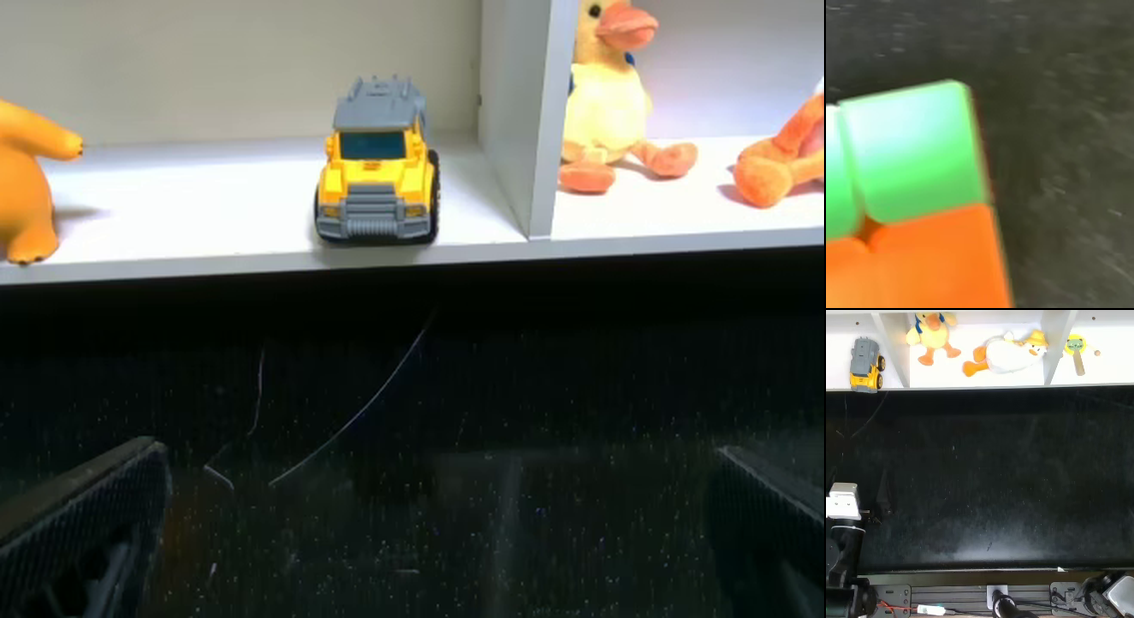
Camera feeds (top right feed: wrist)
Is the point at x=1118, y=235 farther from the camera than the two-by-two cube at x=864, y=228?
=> Yes.
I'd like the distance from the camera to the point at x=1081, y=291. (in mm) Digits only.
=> 163
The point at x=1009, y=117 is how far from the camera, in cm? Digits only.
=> 15.8
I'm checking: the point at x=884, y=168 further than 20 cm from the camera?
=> No.
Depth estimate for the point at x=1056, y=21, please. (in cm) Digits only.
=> 16.2
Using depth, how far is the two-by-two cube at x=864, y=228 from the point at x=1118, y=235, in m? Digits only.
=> 0.096
